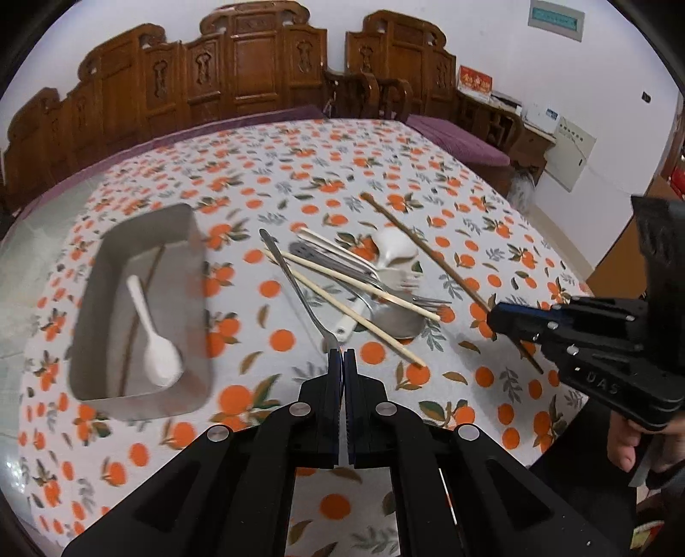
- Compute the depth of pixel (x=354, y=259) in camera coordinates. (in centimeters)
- I'd estimate 27.0cm.
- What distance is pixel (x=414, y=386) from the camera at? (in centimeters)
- Close to 19.9cm.
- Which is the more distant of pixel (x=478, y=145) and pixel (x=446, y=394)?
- Pixel (x=478, y=145) is more distant.
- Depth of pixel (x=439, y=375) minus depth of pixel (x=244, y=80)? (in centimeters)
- Looks like -65.5cm.
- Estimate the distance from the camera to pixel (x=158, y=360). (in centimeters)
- I'd estimate 17.8cm.
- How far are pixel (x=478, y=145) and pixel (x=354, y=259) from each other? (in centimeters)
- Somewhere around 109.5cm.
